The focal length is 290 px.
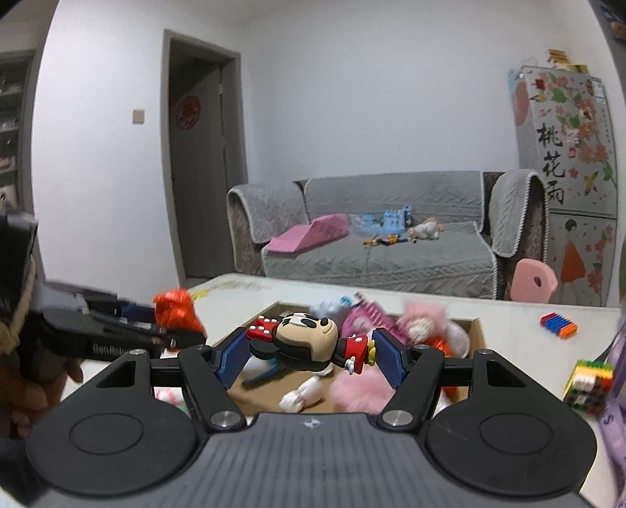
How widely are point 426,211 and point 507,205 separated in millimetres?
656

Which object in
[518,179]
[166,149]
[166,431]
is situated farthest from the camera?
[166,149]

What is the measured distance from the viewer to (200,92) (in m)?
2.100

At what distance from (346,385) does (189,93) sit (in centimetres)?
276.0

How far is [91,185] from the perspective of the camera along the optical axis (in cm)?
116.2

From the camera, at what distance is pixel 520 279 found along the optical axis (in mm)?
760

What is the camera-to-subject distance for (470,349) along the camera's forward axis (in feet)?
1.071

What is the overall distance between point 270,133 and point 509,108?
1.751 meters

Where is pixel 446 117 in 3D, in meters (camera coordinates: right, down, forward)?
(0.844, -0.940, 1.509)

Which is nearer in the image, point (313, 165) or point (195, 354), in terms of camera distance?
point (195, 354)

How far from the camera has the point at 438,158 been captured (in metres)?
1.609

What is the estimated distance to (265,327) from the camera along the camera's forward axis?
13.9 cm

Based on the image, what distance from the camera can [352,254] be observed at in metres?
1.356

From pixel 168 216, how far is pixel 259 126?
105.6cm

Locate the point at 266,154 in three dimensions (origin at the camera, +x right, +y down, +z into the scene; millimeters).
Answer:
(-356, -888, 2173)

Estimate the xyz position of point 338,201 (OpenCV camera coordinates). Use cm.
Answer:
(17.8, -42.5, 186.7)

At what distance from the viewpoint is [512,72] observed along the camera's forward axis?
106.5 centimetres

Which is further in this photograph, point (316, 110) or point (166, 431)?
point (316, 110)

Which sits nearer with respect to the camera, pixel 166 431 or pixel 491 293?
pixel 166 431

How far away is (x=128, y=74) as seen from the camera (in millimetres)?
1176

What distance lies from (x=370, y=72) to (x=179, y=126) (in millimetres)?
1732

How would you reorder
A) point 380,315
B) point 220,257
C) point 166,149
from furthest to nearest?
point 220,257 → point 166,149 → point 380,315

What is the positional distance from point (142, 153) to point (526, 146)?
7.055ft
